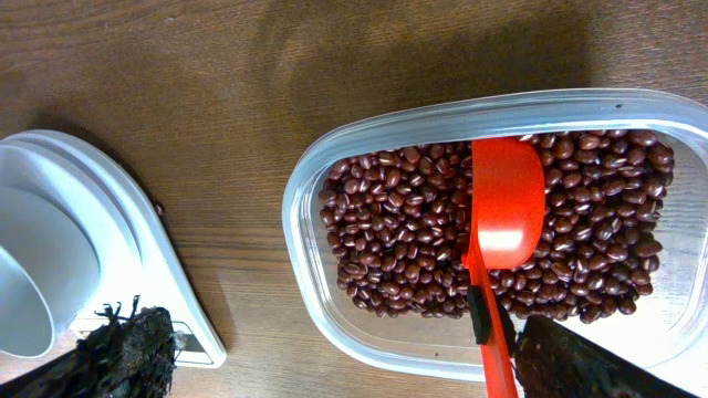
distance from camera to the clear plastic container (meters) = 0.17
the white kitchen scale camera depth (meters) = 0.25
